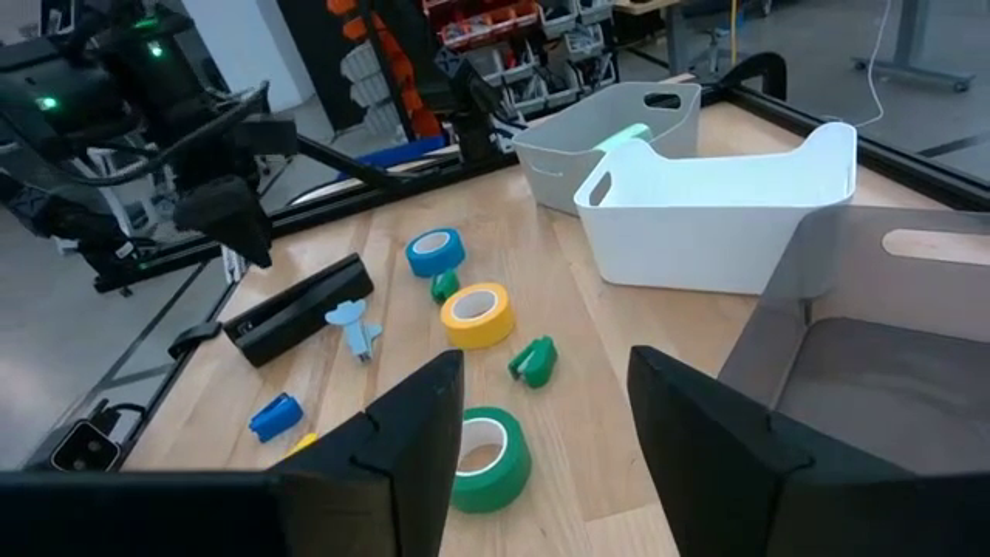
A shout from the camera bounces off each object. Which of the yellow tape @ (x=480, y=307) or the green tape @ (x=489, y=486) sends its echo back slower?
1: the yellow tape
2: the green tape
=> 1: the yellow tape
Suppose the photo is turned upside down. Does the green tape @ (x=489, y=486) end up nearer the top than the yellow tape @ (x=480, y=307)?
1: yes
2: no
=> 1: yes
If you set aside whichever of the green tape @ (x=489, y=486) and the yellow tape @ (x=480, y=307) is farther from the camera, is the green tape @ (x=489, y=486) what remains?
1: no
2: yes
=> 2: yes
